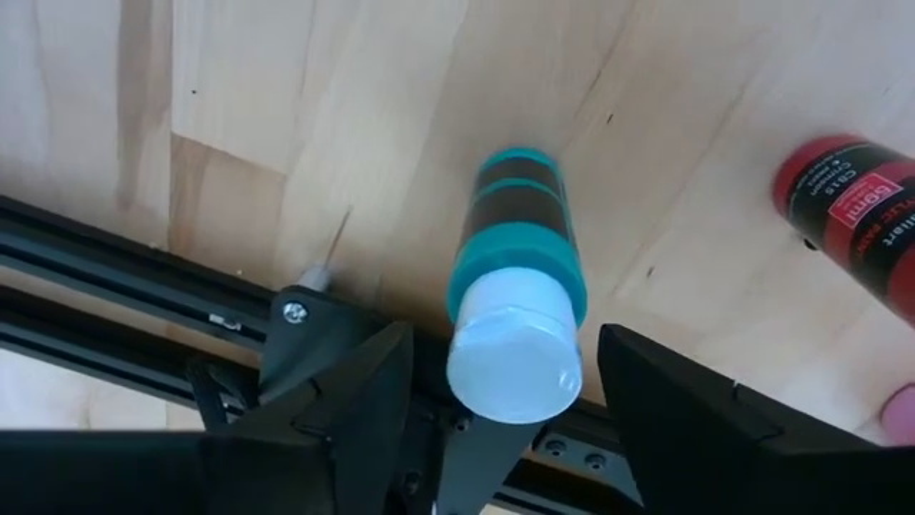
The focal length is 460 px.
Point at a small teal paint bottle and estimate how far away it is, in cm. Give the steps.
Location: (516, 286)
Endpoints: (449, 286), (585, 286)
Size in the image = 585 - 449 = 136 px
True size: about 3.1 cm
Depth = focal length * true size / size in the image = 460 * 3.1 / 136 = 10.5 cm
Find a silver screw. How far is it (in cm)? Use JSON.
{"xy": [293, 309], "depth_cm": 18.3}
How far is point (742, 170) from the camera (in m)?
0.16
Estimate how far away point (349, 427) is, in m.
0.06
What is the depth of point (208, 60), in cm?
16.3
